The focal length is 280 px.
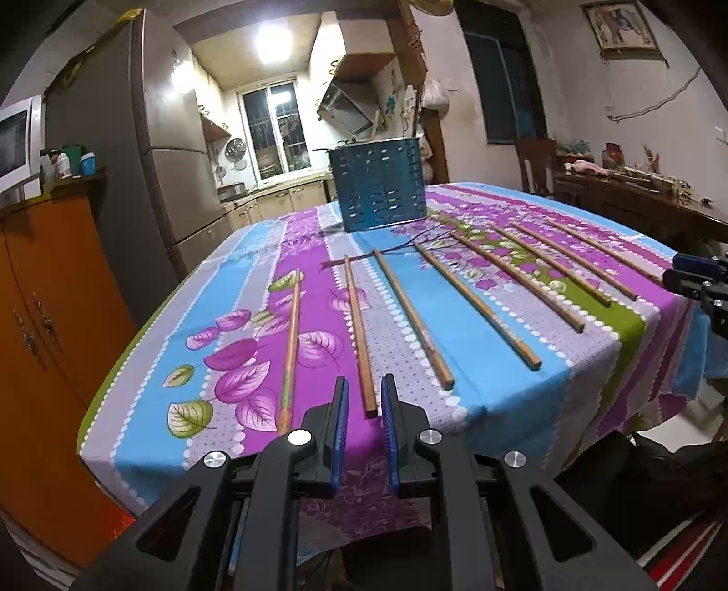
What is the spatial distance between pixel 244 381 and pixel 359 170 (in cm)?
34.9

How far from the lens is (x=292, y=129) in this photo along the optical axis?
119.11 inches

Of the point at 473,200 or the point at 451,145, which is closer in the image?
the point at 473,200

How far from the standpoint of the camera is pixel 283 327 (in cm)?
23.1

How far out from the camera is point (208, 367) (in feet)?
0.650

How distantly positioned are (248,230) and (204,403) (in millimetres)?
649

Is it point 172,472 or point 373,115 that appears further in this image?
point 373,115

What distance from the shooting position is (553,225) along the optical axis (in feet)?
1.128

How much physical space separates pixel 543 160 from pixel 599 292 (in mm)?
2115

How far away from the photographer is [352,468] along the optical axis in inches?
4.86

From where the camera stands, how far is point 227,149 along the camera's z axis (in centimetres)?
279.0

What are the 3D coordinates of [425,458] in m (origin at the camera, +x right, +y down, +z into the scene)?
(0.018, 0.043, 0.071)

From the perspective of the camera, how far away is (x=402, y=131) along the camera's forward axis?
1.805m

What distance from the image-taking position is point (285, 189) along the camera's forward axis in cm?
291.1

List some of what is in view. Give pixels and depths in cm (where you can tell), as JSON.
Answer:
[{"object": "blue perforated utensil holder", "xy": [380, 186], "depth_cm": 40.8}, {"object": "orange cabinet", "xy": [46, 296]}, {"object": "fridge", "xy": [150, 159], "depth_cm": 60.9}, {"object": "flowered striped cloth", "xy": [136, 387], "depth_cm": 18.6}]

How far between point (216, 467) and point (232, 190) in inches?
125.76

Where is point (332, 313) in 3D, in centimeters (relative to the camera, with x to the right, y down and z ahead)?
(-2.6, 0.4, 23.4)

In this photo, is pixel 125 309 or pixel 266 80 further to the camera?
pixel 266 80
